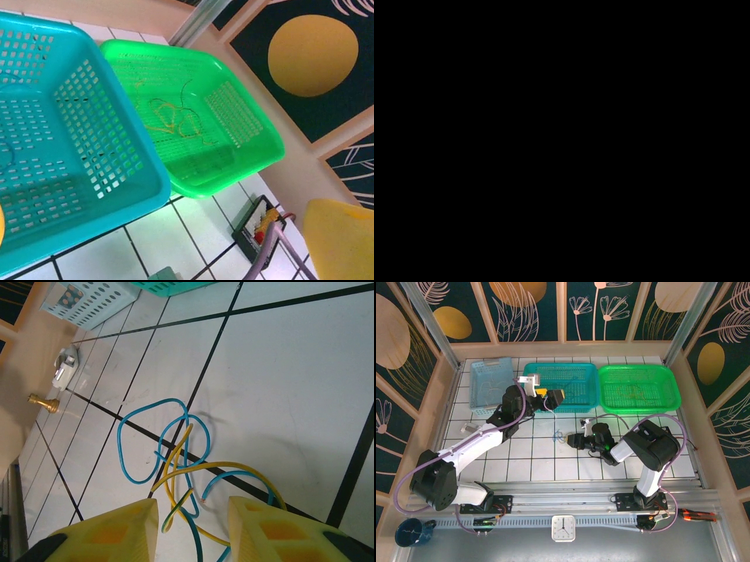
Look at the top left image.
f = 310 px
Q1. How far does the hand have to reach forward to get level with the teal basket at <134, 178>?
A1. 0.201 meters in the pointing direction.

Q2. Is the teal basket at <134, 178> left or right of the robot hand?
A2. Left!

